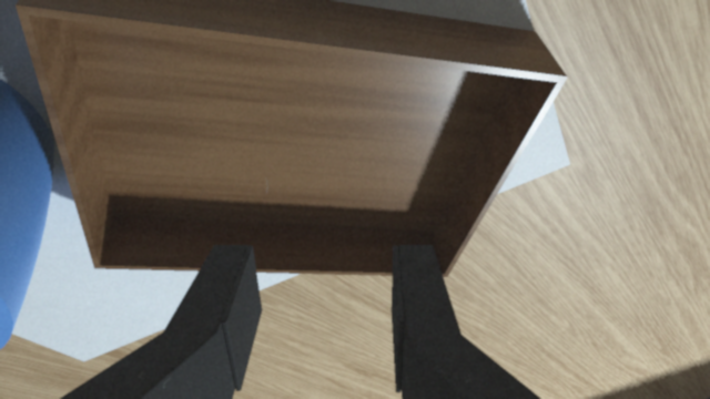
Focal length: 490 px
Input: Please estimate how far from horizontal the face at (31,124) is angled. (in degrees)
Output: 78
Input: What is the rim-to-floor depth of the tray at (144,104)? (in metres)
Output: 0.026
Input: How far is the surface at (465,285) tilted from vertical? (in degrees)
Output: 90
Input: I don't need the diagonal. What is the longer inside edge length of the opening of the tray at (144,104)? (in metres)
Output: 0.150
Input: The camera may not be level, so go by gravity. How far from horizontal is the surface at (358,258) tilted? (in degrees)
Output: 90
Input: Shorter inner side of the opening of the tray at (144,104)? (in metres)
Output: 0.108
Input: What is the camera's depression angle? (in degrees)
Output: 42
